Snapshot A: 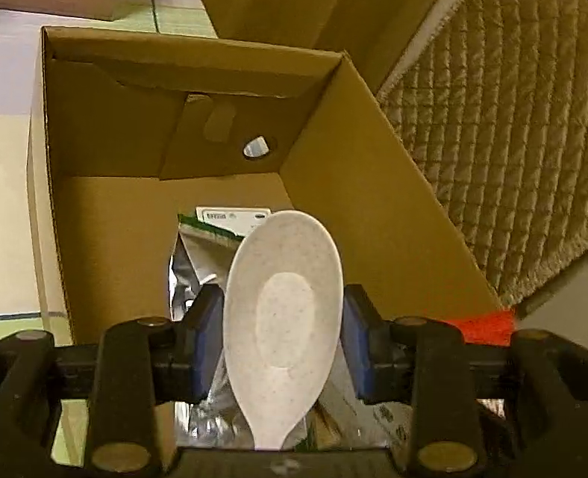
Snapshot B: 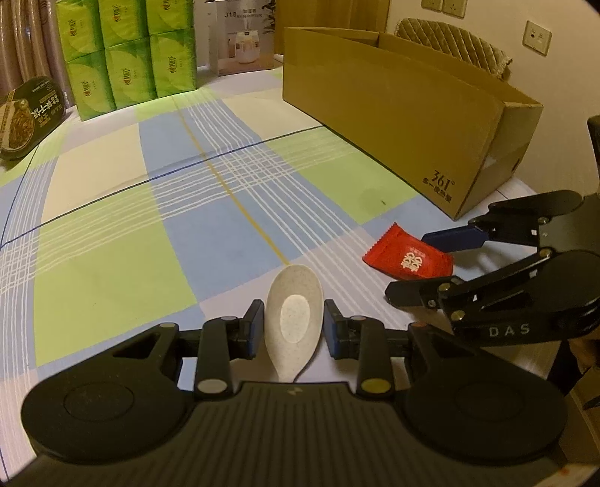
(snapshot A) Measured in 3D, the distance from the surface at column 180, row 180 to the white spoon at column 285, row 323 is 28.1cm.
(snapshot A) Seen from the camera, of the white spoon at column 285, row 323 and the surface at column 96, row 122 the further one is the surface at column 96, row 122.
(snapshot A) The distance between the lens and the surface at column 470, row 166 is 76.1cm.
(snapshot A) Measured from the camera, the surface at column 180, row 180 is 41.4cm away.
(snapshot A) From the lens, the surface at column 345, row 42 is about 87.1cm away.
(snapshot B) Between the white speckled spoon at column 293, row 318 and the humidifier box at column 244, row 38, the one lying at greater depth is the humidifier box.
